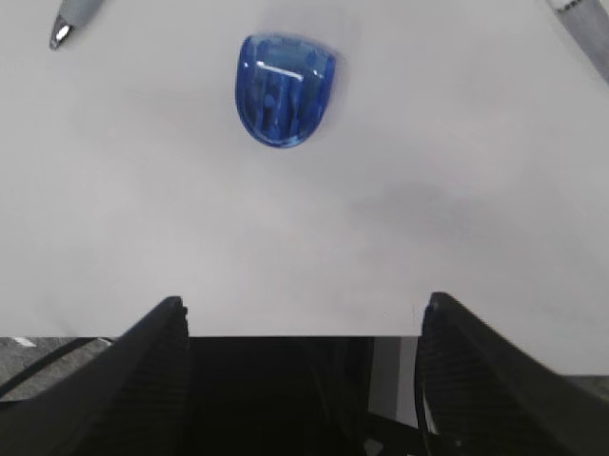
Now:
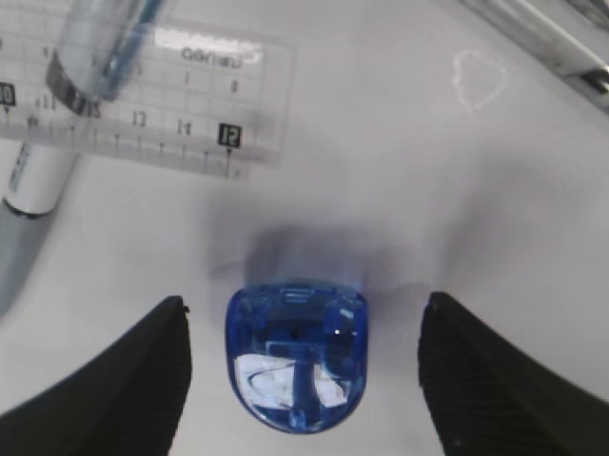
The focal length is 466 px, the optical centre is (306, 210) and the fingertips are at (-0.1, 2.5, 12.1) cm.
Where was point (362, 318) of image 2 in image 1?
[331, 67]
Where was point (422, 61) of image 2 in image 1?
out of view
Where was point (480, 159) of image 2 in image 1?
out of view
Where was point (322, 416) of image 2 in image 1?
[291, 134]
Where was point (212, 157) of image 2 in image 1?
out of view
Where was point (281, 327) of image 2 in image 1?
[276, 57]
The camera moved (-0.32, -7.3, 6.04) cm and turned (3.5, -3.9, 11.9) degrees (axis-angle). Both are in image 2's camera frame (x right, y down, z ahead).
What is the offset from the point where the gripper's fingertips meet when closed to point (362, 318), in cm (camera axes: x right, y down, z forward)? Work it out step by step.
Match in image 1: (331, 67)
Lens distortion: small
With the camera's turn undone = (331, 67) rotated by (-3.5, 3.9, -11.9) degrees = (335, 92)
Parallax in y = 92 − 318 = -226 px
Pixels from centre = 92 − 210 = -118 px
Depth = (focal length × move down − pixels from centre × move ahead) / parallax = (466 × (-7.3) − (-118) × 6.04) / (-226) = (-3401.8 − (-712.72)) / (-226) = -2689.08 / (-226) = 11.9 cm
Right of the camera = (x − centre x) × depth / focal length = (362 − 306) × 11.9 / 466 = 1.4 cm
Down from the camera = (y − centre y) × depth / focal length = (318 − 210) × 11.9 / 466 = 2.8 cm
From the fingertips = (right, down, depth) − fingertips = (1.4, 2.8, 11.9) − (-0.1, 2.5, 12.1) = (1.5, 0.3, -0.2) cm
Between the fingers? yes
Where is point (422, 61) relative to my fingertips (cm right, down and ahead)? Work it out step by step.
Match in image 1: out of view, so can't triangulate
Depth by eye ≈ 10.3 cm
Right of the camera = (x − centre x) × depth / focal length = (422 − 306) × 10.3 / 466 = 2.6 cm
Down from the camera = (y − centre y) × depth / focal length = (61 − 210) × 10.3 / 466 = -3.3 cm
From the fingertips = (right, down, depth) − fingertips = (2.6, -3.3, 10.3) − (-0.1, 2.5, 12.1) = (2.7, -5.8, -1.8) cm
Between the fingers? no
